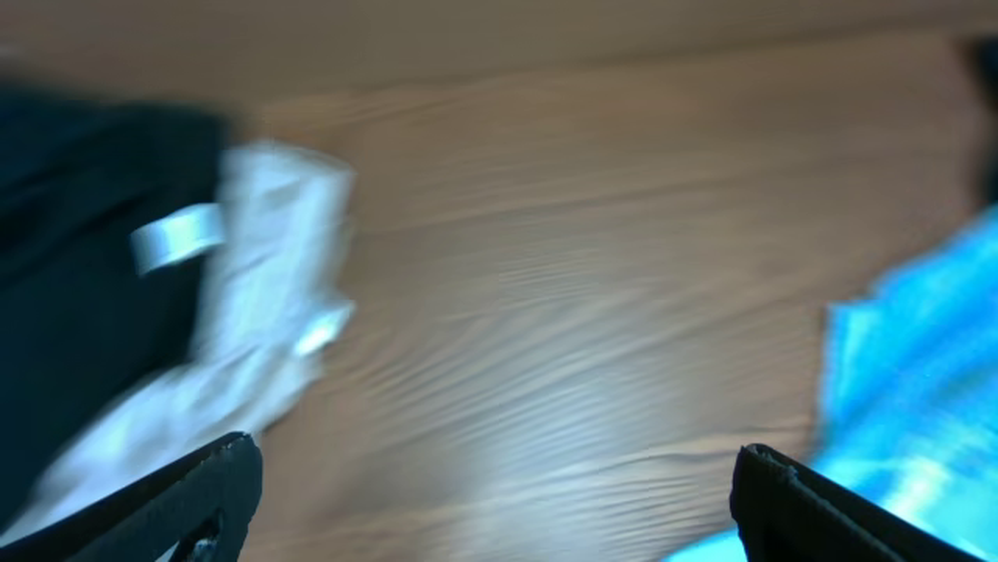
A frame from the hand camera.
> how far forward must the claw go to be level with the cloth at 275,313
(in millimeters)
214 millimetres more.
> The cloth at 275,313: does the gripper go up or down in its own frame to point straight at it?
In the tool frame, pointing straight at the cloth at 275,313 requires the gripper to move down.
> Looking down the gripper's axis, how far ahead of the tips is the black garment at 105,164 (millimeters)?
241 millimetres forward.
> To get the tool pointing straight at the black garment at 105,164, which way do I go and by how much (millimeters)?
Jog 246 millimetres to the left and 1 millimetre up.
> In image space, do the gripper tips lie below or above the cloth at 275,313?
The gripper tips appear below the cloth at 275,313 in the shot.
